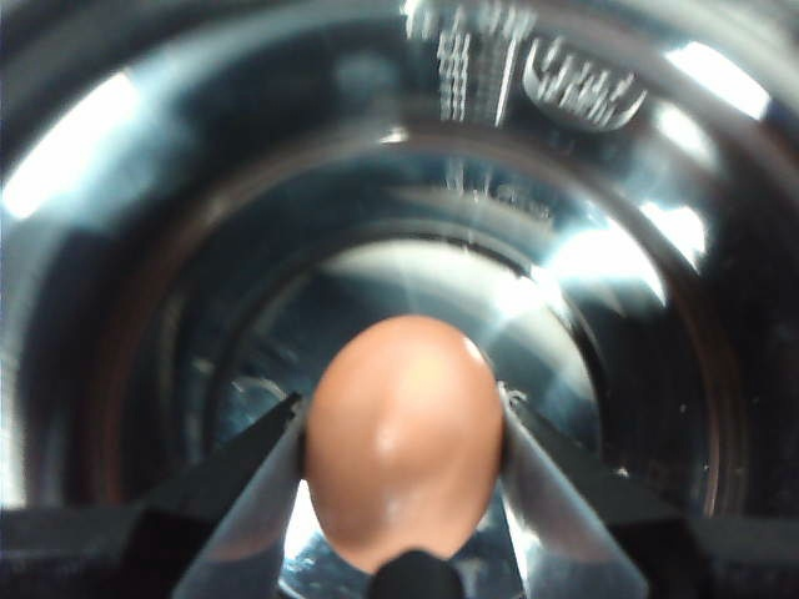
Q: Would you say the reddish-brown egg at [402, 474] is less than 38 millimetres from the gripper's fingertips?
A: yes
